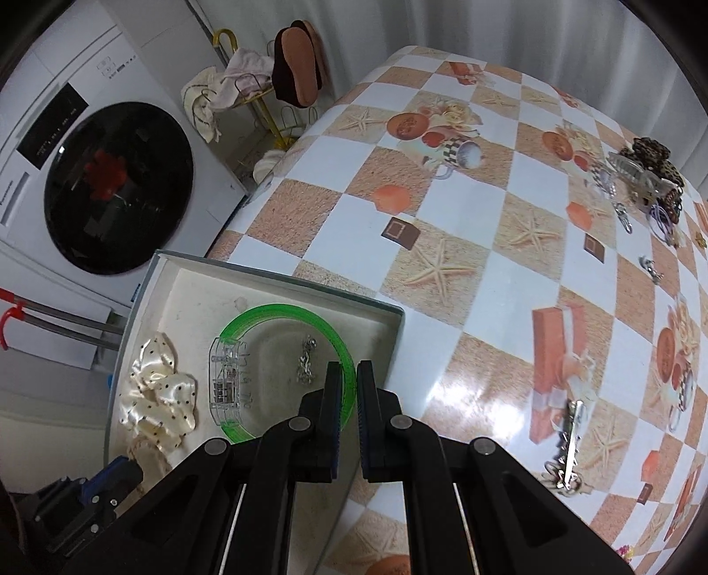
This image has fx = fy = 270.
### Work out how far the scrunchie at (x=157, y=389) is from the camera's viewpoint.
15.7 centimeters

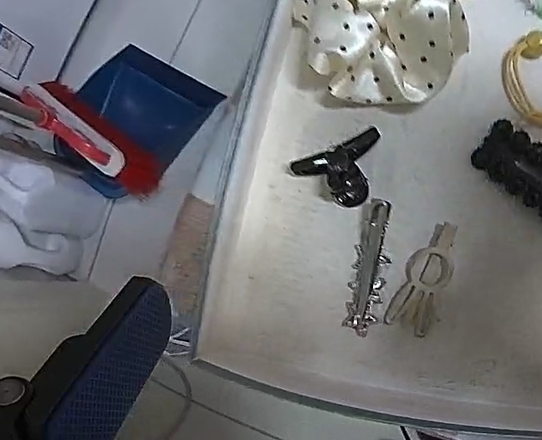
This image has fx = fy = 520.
### Work out how far the beige clip at (x=428, y=287) is from the camera's viewpoint.
23.1 centimeters

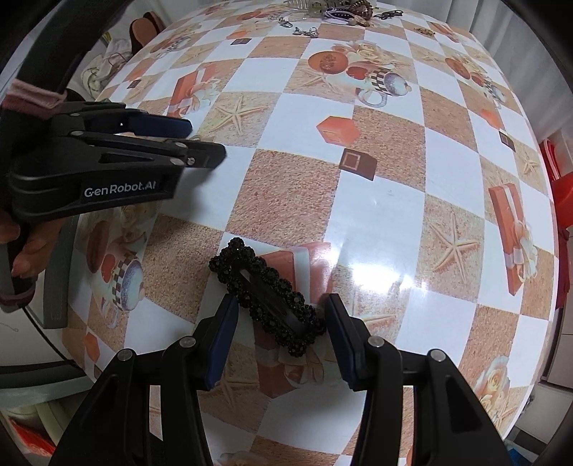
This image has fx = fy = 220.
### Work out how far the checkered bench at (x=376, y=201) is from the camera's viewpoint.
13.4 centimeters

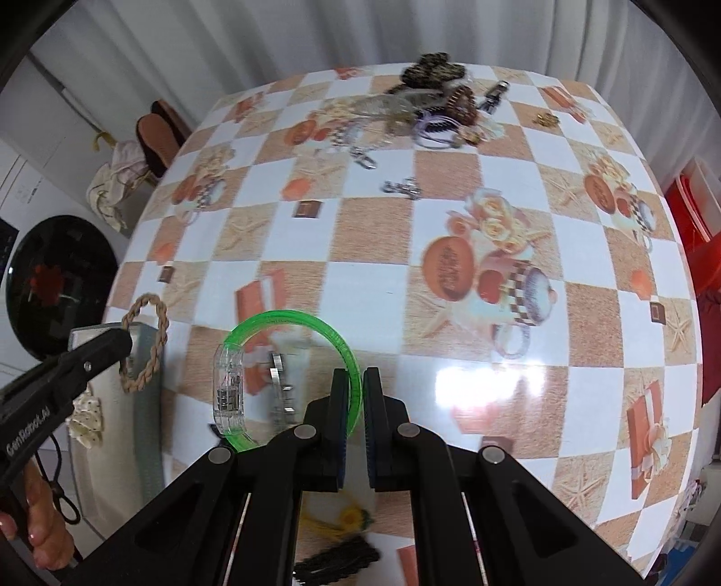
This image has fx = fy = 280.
### Work out how far the counter at (x=374, y=293) is from the camera's viewpoint.
20.3 centimeters

